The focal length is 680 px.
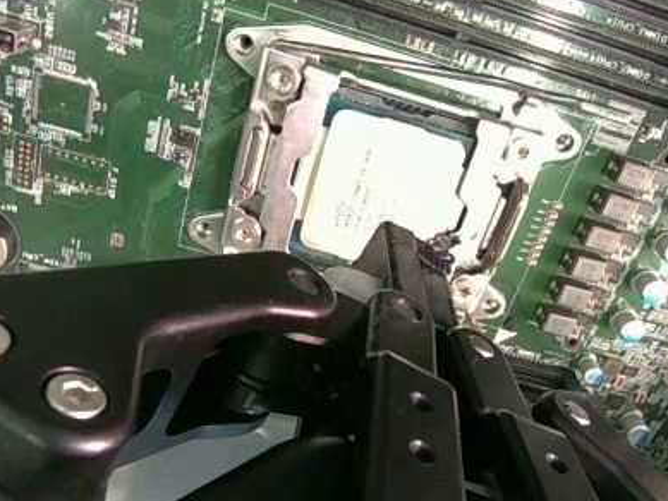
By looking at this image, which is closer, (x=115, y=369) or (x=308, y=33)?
(x=115, y=369)

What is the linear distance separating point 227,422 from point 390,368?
28mm

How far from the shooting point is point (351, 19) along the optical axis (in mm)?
182

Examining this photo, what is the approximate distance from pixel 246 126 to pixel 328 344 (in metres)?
0.099

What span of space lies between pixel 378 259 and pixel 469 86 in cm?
6.7

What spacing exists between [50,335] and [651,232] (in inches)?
7.32

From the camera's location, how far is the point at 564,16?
18.1 centimetres

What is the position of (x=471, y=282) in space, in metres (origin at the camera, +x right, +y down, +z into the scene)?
(0.043, 0.010, 0.211)

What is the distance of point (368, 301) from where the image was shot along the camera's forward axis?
124 mm

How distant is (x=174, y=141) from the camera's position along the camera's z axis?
7.84 inches

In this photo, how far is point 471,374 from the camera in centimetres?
11.1

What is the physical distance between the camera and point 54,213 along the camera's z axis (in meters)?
0.209

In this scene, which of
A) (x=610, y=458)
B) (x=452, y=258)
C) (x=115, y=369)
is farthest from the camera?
(x=452, y=258)

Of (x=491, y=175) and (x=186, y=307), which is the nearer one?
(x=186, y=307)

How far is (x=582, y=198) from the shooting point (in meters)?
0.204

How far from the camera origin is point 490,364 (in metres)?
0.116

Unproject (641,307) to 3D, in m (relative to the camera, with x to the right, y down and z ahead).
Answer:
(0.100, 0.019, 0.218)
